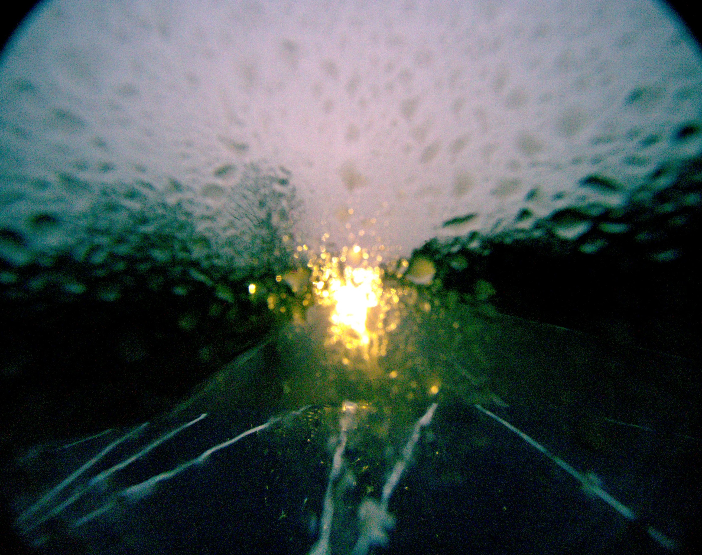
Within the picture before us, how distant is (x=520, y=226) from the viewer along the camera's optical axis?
15854 millimetres

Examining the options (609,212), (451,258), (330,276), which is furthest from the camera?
(330,276)

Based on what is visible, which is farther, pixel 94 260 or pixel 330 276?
pixel 330 276

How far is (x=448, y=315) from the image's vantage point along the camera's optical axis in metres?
10.3

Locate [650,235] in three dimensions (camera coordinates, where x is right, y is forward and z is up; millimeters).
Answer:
(12036, 9958, 1807)

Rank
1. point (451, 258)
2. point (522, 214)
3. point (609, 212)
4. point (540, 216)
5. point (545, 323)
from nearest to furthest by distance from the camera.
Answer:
point (545, 323)
point (609, 212)
point (540, 216)
point (522, 214)
point (451, 258)

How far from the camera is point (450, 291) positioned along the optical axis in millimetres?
22335

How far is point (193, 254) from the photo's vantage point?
62130mm

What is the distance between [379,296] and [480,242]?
15.4 metres

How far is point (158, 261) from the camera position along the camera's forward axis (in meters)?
44.9

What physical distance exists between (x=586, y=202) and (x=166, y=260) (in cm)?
6408

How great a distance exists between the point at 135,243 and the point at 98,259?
1410 inches

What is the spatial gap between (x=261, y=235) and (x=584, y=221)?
1048 inches

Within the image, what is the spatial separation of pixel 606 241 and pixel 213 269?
73.7 metres

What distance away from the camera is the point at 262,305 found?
16.4 meters

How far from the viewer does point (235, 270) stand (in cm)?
7354

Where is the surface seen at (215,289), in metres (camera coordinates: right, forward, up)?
(-17.42, 31.42, -1.22)

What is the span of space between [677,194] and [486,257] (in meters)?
12.6

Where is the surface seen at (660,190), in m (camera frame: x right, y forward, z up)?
(11.06, 8.85, 3.22)

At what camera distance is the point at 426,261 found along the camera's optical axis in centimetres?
3955

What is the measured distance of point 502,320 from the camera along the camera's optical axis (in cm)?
911

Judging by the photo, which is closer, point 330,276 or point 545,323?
point 545,323
